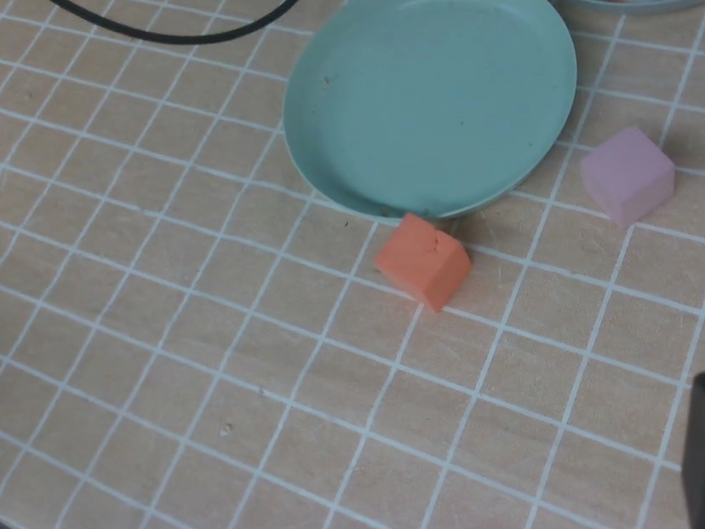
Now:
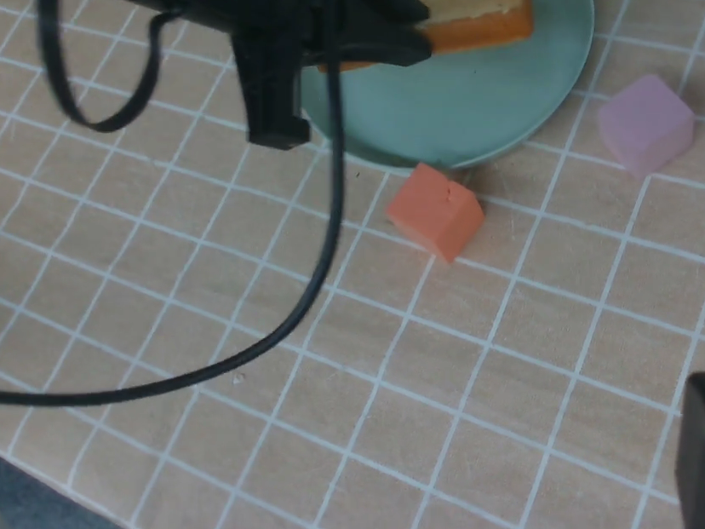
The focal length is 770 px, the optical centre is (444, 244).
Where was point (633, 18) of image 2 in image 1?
[615, 71]
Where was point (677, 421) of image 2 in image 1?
[664, 471]
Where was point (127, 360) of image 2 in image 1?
[114, 412]
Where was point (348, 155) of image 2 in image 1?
[337, 205]
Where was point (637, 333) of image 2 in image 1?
[623, 382]
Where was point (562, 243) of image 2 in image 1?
[548, 292]
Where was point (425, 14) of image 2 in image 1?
moved
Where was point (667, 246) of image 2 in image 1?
[652, 295]
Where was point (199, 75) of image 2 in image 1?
[191, 126]
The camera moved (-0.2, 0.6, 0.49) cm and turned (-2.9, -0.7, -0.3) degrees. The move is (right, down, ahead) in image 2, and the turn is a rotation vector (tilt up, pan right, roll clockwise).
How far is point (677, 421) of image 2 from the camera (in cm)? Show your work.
Match in image 1: (664, 471)
Lens distortion: small
Corrected for the turn = (664, 471) rotated by (2.9, 0.7, 0.3) degrees = (670, 431)
Shift in y = 431 - 421 = 10 px
Pixels from centre = 431 - 244 = 187 px
Depth = (focal length × move down - pixels from centre × move ahead) / shift = (770 × 0.6 - 187 × 0.49) / 10 = (462 - 91.63) / 10 = 370.37 / 10 = 37.0 cm
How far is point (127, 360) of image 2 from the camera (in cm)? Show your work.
Match in image 1: (114, 412)
Lens distortion: small
Corrected for the turn = (114, 412) rotated by (2.9, 0.7, 0.3) degrees = (127, 369)
Shift in y = 369 - 360 = 9 px, too small to triangulate
Depth ≈ 45.5 cm
